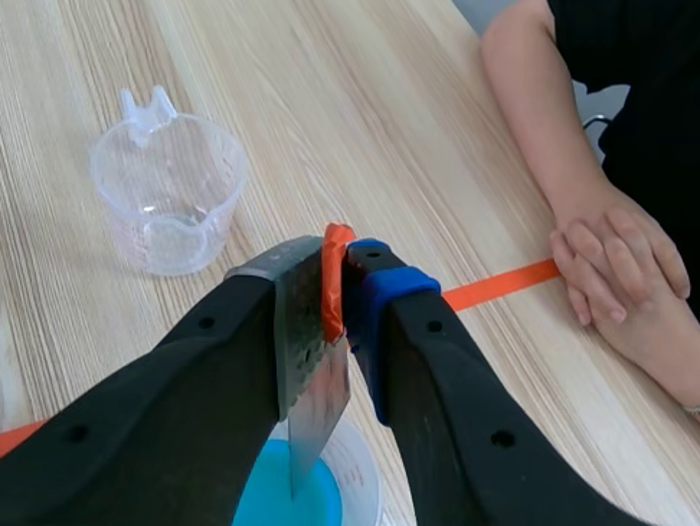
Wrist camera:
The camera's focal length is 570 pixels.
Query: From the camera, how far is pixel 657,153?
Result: 22 inches
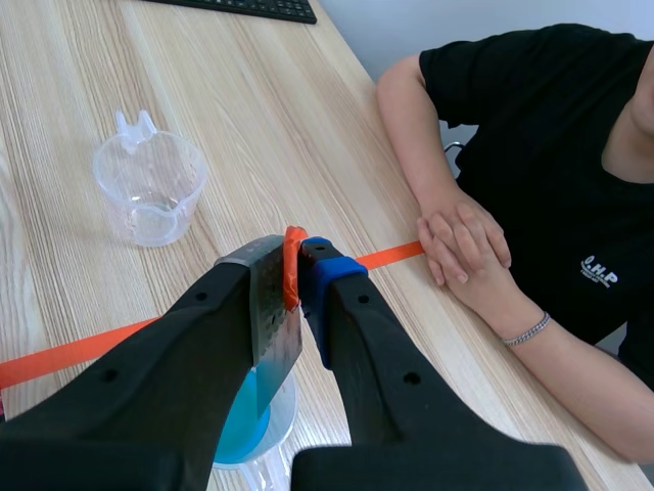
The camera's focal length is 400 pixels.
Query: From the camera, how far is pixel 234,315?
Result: 4 inches
